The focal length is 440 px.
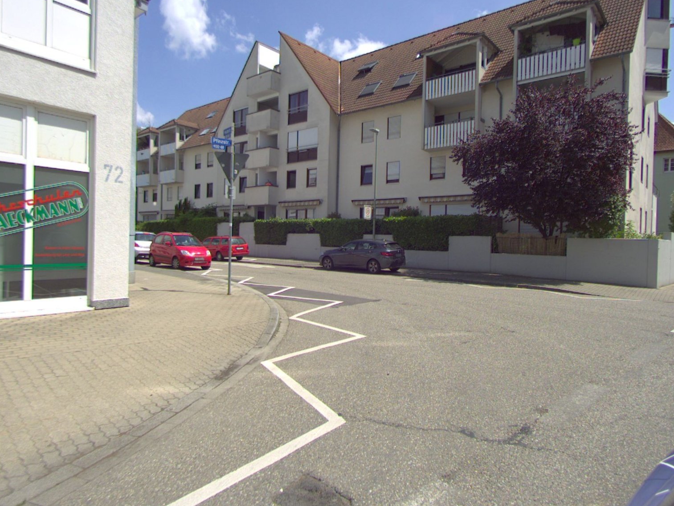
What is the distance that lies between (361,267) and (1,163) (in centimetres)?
1468

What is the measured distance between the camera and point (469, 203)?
2438 centimetres

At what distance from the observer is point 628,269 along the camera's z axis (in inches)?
659

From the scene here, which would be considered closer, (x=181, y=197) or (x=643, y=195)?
(x=643, y=195)

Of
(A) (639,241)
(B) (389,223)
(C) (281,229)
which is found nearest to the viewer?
(A) (639,241)

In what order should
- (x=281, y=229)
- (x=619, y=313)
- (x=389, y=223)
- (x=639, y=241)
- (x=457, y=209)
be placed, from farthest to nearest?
(x=281, y=229) > (x=457, y=209) > (x=389, y=223) > (x=639, y=241) > (x=619, y=313)

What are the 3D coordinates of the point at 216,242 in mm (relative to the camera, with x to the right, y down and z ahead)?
(-7217, -606, 26150)

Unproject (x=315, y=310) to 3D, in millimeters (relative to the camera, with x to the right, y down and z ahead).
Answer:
(-438, 1123, 9033)

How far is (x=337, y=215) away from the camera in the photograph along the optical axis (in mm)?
28821

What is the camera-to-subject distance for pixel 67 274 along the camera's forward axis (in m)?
7.47

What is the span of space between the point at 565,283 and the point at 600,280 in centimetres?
225

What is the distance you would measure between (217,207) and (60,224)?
30016mm

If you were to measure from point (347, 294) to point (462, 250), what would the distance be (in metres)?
10.6

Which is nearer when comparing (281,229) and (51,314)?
(51,314)

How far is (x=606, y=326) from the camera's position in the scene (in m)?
8.14

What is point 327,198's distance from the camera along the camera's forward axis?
29.4m

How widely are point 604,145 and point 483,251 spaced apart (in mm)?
6109

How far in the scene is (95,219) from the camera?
769 cm

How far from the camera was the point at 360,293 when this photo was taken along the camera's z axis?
1193 centimetres

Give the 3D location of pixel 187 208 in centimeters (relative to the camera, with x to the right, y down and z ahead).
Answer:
(-1417, -401, 4123)

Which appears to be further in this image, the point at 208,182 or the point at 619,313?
the point at 208,182

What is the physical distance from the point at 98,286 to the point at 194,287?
3.63 m

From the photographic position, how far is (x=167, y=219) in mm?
36726
